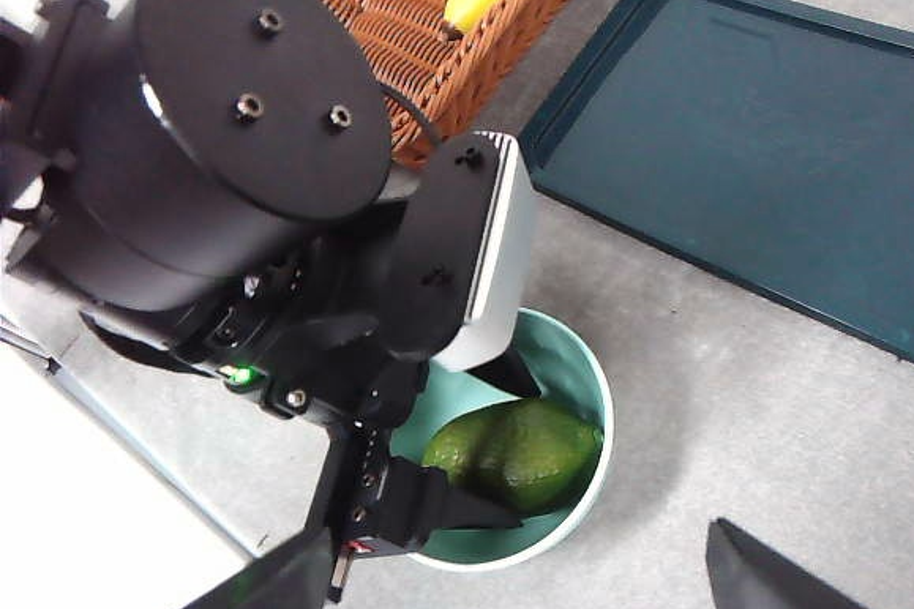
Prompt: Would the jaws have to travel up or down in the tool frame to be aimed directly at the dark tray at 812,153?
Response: up

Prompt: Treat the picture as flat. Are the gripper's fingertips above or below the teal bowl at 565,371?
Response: below

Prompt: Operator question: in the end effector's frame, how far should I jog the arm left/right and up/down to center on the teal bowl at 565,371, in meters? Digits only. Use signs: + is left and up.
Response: -0.022, -0.048

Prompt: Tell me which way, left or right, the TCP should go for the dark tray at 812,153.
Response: right

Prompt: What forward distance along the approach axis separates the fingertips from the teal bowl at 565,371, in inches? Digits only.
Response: 8.1

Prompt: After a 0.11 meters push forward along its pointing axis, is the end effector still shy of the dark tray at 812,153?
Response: yes

